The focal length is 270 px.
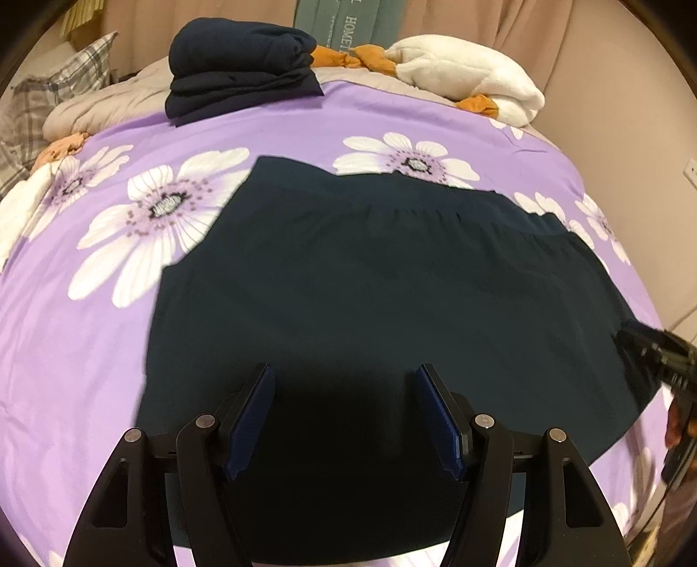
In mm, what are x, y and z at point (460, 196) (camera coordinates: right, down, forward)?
(128, -117, 273)

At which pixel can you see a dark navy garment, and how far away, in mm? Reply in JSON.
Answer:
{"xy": [392, 297], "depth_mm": 177}

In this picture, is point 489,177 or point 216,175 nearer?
point 216,175

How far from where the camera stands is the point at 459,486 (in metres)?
0.11

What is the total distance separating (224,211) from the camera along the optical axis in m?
0.19

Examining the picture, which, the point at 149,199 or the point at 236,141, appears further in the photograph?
the point at 236,141

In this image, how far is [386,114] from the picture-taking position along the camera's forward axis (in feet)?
1.46

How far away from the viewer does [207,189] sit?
24.5 centimetres

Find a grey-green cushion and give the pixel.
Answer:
[348, 22]

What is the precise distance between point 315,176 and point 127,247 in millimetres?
199

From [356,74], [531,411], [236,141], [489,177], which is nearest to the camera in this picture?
[531,411]

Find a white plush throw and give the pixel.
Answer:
(471,73)

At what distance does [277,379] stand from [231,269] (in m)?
0.08

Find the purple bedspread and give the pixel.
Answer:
(87, 349)

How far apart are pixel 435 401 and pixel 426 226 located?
0.576ft

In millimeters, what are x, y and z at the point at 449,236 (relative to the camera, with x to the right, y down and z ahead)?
(91, -56, 224)

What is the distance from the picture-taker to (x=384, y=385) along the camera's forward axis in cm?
14.0

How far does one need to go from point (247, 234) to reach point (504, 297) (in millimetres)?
207

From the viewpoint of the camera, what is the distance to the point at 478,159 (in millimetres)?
421

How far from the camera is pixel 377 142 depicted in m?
0.37

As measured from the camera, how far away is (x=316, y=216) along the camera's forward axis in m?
0.21
